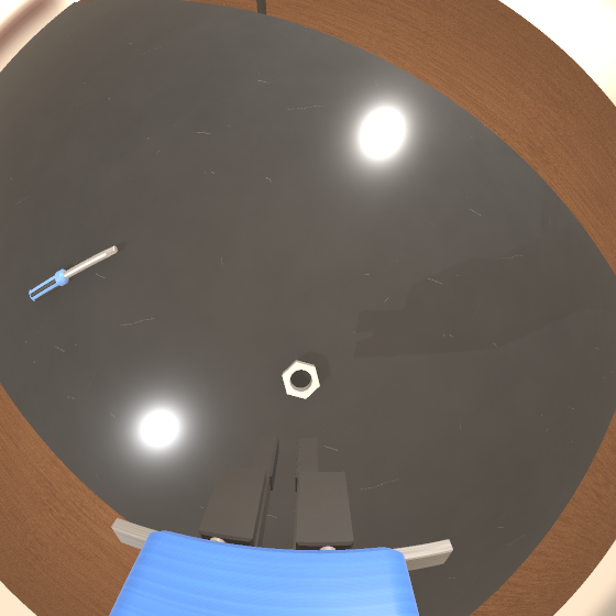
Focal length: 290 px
Measured from the camera, the closer of the point at <558, 267> and the screwdriver seen at <65, 276> is the screwdriver seen at <65, 276>.
Measured from the camera, the closer of the point at <341, 311> and the point at <443, 29> is the point at <341, 311>.
Relative to the camera, the nut seen at <300, 391> sits at a depth of 22 cm.
Judging by eye, the point at <114, 374> is 22 cm from the camera.
